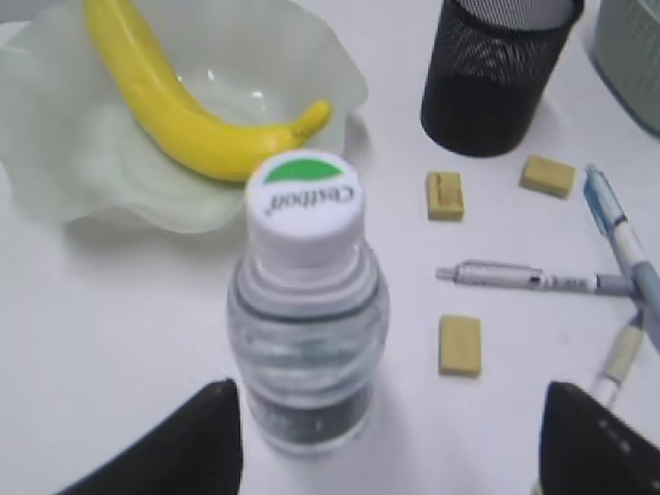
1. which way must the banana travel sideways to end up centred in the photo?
right
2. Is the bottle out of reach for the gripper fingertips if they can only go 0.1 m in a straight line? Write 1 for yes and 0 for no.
0
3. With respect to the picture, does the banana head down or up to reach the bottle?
down
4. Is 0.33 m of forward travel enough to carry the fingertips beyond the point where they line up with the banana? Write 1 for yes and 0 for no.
1
